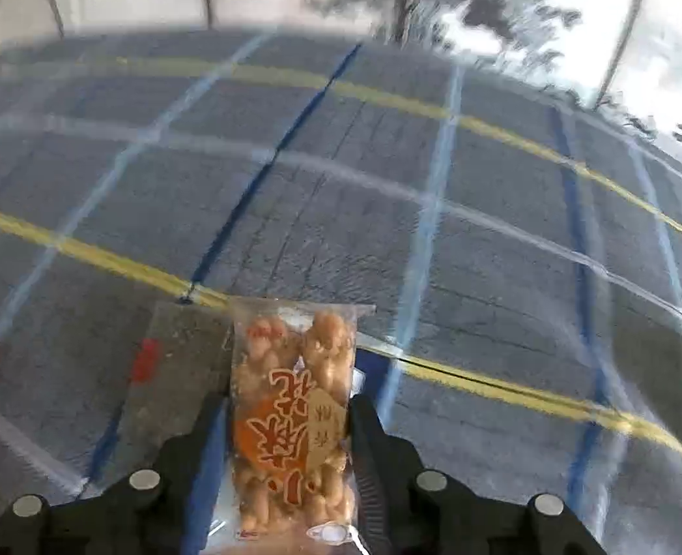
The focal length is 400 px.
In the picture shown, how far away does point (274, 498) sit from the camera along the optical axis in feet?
0.37

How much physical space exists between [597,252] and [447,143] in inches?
5.26

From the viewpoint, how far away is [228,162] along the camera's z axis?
248mm

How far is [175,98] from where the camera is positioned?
0.30m

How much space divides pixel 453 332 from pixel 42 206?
0.898 ft

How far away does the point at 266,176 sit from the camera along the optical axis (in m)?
0.24

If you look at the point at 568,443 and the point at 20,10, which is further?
the point at 20,10

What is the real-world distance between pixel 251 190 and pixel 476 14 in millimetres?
759

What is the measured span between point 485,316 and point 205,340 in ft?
0.45

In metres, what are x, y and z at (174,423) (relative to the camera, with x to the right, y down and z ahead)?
(-0.059, 0.053, 0.128)

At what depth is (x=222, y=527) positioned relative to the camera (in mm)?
112

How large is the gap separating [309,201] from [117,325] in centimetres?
12.8

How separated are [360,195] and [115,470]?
0.20 meters

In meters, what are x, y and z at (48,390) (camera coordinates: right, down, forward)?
(-0.141, 0.055, 0.151)

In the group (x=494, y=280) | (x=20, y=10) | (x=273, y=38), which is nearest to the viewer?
(x=494, y=280)

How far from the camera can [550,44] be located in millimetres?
691

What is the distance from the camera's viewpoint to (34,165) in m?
0.24

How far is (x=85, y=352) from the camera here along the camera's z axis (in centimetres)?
16.5

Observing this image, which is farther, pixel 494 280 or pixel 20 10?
pixel 20 10

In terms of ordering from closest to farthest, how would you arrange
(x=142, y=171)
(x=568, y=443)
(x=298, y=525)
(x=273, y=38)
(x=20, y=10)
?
(x=298, y=525)
(x=568, y=443)
(x=142, y=171)
(x=273, y=38)
(x=20, y=10)

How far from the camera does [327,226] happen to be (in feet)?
0.73

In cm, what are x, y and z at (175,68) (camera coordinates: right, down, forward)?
(-15.5, -20.8, 33.0)
